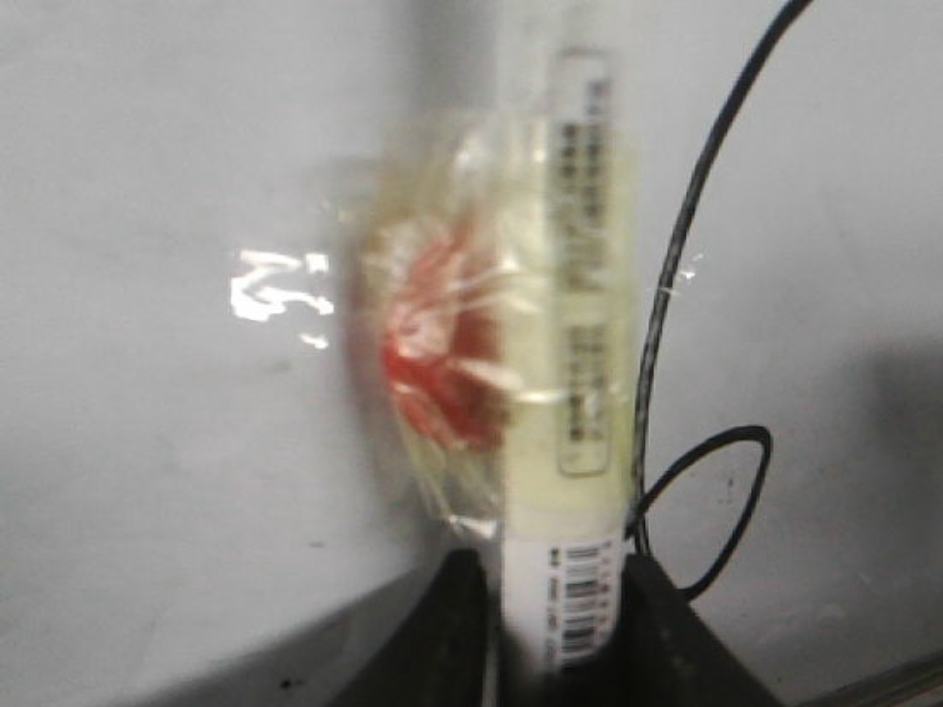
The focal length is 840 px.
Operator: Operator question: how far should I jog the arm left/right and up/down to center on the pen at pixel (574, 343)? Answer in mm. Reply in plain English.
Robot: I'd say 3mm to the right and 42mm up.
